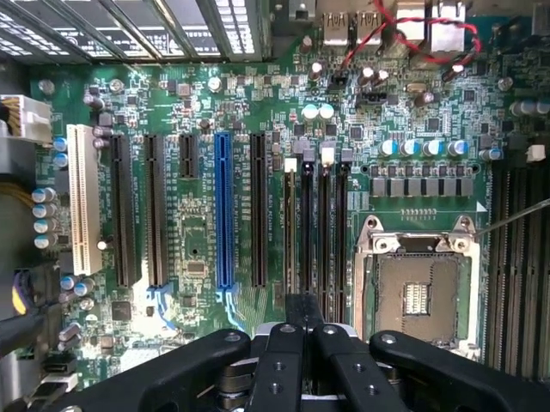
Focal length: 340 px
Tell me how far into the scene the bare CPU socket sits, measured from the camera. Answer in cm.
The bare CPU socket sits about 20.8 cm away.
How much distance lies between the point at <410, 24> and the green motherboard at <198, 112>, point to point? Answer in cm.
Roughly 12.4 cm in a straight line.
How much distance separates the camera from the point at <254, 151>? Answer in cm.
Looks like 20.0 cm.
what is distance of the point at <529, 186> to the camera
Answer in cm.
Depth: 20.1 cm.
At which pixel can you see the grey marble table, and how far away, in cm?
There isn't a grey marble table in this view.
